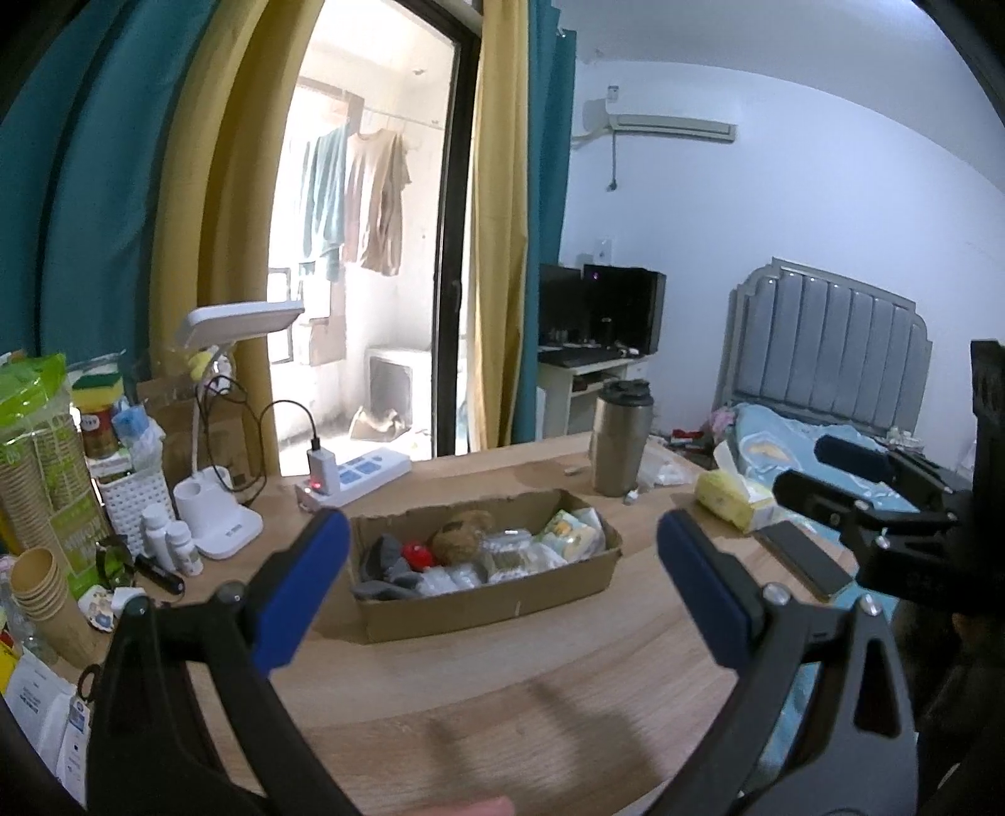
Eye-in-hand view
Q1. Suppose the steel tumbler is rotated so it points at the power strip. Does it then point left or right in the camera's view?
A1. left

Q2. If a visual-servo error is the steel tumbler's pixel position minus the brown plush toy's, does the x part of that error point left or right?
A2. right

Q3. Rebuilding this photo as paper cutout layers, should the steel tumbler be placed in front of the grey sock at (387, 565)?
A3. no

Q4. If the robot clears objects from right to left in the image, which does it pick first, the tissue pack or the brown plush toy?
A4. the tissue pack

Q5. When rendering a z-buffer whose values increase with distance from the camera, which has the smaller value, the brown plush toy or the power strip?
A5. the brown plush toy

